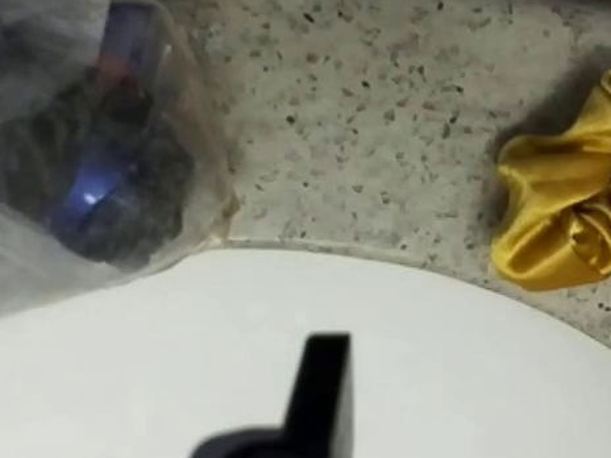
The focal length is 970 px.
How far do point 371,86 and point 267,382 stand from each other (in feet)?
0.366

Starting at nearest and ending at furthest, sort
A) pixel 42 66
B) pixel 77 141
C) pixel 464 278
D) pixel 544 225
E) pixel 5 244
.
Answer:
pixel 5 244
pixel 42 66
pixel 77 141
pixel 544 225
pixel 464 278

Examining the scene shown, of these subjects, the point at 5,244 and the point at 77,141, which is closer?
the point at 5,244

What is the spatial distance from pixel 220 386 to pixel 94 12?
134 millimetres

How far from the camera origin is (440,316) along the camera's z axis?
0.339m

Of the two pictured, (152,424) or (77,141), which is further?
(152,424)

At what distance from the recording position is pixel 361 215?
32.5 centimetres

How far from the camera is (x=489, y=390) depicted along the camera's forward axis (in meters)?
0.351

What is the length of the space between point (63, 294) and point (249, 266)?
0.319ft

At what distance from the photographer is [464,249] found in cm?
32.9

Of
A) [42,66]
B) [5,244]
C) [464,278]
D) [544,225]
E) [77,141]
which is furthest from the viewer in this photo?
[464,278]

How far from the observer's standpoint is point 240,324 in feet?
1.107

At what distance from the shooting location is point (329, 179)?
322 millimetres

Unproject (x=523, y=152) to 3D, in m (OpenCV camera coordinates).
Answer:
(0.071, -0.025, 0.307)

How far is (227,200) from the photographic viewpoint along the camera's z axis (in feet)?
0.957

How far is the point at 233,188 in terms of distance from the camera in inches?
12.64

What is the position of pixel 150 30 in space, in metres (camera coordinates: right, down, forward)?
(-0.043, -0.056, 0.284)

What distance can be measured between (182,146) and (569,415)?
179 mm

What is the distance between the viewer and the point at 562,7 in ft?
1.042

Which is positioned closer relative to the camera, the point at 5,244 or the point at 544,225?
the point at 5,244

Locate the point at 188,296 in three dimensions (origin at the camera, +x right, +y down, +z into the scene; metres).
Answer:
(-0.038, 0.023, 0.332)

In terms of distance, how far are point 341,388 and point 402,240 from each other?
0.629 feet

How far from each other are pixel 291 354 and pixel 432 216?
7.0 cm
